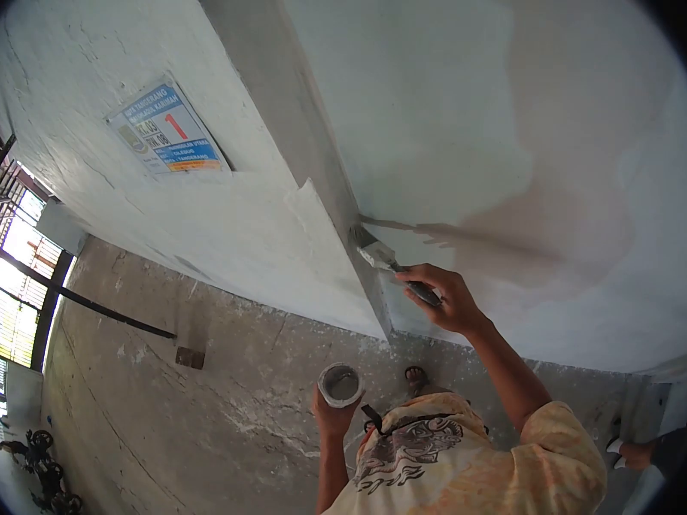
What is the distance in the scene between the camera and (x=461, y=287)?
38.9 centimetres

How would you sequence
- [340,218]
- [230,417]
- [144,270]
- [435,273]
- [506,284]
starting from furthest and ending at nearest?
[144,270] > [230,417] > [506,284] > [340,218] > [435,273]

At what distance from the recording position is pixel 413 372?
4.618 ft

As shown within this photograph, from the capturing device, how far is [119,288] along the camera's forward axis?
2.477 meters

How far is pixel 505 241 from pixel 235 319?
1.923 meters

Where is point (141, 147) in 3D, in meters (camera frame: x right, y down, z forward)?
(-0.337, -0.189, 0.319)

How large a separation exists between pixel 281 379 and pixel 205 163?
1638 millimetres

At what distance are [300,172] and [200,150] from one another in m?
0.147

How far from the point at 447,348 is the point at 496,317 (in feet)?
2.874

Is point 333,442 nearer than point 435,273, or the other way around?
point 435,273

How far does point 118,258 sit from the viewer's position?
2722mm

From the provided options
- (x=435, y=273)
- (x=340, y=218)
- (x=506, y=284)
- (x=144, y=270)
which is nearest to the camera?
(x=435, y=273)

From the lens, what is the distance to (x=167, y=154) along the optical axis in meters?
0.327

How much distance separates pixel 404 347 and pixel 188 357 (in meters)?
1.551

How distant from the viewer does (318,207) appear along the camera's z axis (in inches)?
15.59

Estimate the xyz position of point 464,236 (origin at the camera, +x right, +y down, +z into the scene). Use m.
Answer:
(0.232, -0.039, 0.468)

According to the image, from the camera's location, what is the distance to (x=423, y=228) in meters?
0.508

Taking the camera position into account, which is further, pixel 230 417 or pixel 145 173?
pixel 230 417

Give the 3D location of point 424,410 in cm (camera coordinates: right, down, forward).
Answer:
(18.7, 34.3, 50.3)

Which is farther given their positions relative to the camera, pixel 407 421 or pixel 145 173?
pixel 407 421

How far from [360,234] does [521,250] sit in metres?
0.346

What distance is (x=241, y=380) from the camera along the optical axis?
5.491 feet

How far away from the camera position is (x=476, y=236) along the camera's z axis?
457mm
